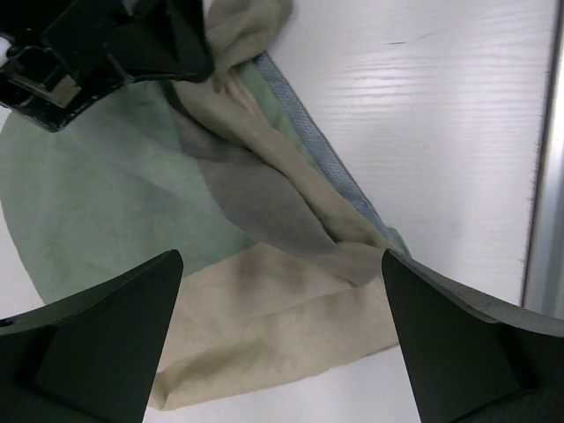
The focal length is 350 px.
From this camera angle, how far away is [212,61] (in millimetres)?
218

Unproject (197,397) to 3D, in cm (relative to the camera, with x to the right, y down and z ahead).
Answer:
(-8.0, 16.8, 32.0)

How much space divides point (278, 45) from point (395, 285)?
195 mm

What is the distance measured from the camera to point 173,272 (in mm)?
138

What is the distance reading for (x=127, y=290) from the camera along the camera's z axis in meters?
0.099

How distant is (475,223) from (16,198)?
1.350ft

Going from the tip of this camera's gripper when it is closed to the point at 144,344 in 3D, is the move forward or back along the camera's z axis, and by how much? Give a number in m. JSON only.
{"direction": "back", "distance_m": 0.039}

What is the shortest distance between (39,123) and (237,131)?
0.111 meters

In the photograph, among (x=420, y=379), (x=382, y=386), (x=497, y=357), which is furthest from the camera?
(x=382, y=386)

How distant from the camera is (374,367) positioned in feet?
0.974

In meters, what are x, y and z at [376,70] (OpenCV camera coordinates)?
(0.064, -0.101, 0.238)

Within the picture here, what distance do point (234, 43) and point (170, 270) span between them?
171mm

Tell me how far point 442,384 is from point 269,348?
0.217m

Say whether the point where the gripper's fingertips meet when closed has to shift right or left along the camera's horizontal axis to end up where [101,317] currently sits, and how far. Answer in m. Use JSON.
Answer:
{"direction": "left", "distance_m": 0.044}

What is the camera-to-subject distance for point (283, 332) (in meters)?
0.290

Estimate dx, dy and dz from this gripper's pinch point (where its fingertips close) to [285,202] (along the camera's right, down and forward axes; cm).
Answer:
(0.3, -2.5, 4.0)

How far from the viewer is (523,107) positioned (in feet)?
0.738

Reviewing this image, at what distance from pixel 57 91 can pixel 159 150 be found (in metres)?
0.093

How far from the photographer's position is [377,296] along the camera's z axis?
0.878 feet

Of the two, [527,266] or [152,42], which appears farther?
[527,266]

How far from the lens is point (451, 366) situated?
0.290 ft

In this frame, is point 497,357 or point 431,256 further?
point 431,256

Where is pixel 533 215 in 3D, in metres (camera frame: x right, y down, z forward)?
(0.174, -0.001, 0.238)

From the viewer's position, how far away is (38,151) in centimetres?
31.9

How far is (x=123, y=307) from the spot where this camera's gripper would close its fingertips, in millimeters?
69

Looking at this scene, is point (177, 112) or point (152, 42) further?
point (177, 112)

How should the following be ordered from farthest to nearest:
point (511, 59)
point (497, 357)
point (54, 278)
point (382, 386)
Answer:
point (54, 278), point (382, 386), point (511, 59), point (497, 357)
